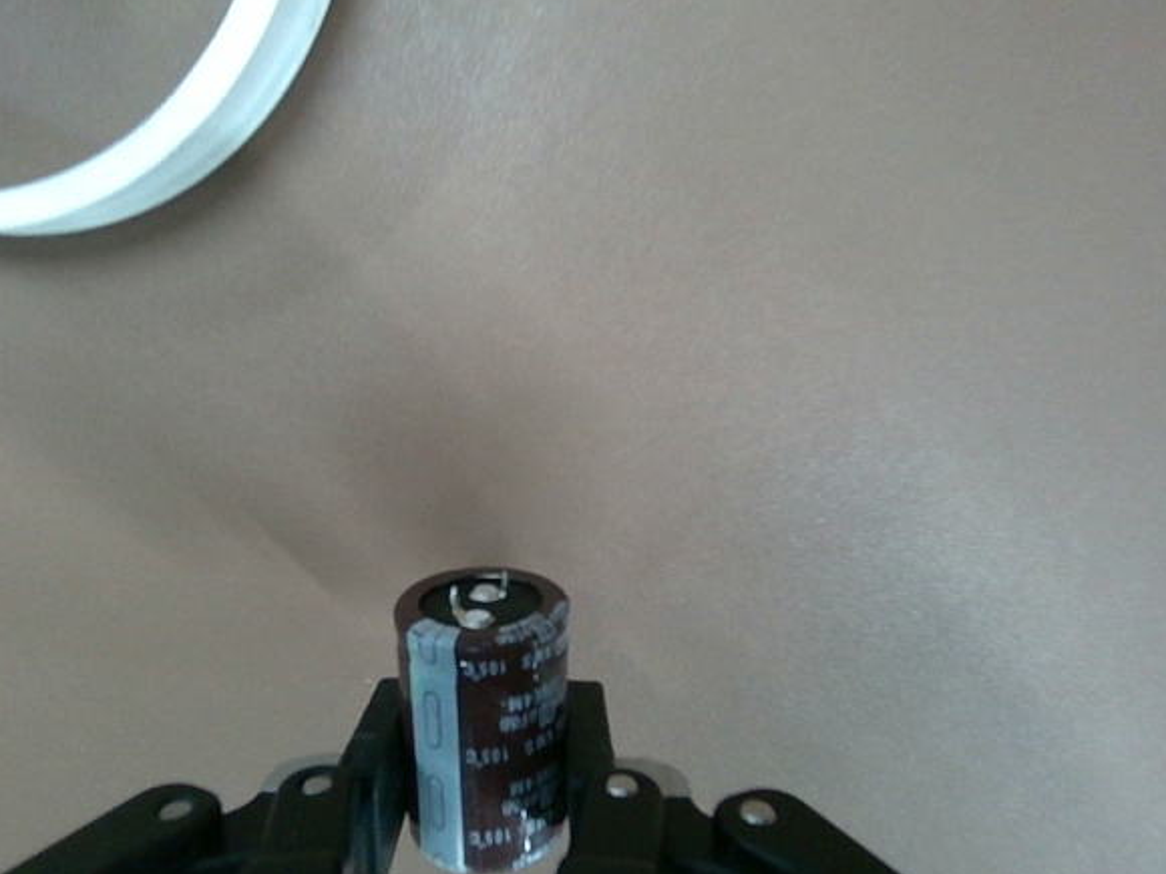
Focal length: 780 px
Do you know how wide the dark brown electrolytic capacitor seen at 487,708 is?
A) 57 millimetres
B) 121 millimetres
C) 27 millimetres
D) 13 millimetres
C
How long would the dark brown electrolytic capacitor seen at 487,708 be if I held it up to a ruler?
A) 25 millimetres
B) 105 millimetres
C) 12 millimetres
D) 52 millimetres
D
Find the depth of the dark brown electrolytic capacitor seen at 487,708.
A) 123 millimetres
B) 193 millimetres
A
